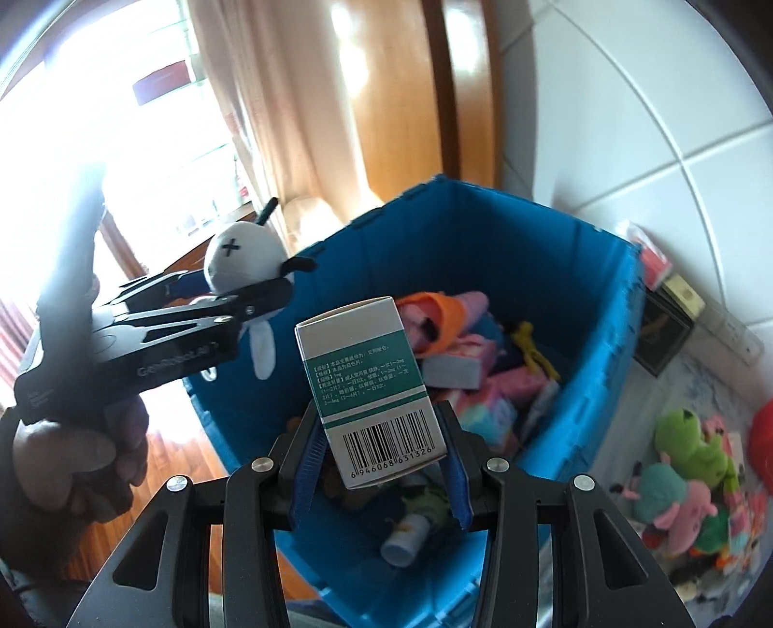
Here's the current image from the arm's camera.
Suppose someone pokes the crate located at (549, 269) so it slides left in the picture; does it go away from the centre or toward the centre of the frame? Return JSON.
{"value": "toward the centre"}
If the camera pans left, does the crate located at (549, 269) leave the frame later or earlier than whatever is at the centre right now? Return JSON.
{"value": "earlier"}
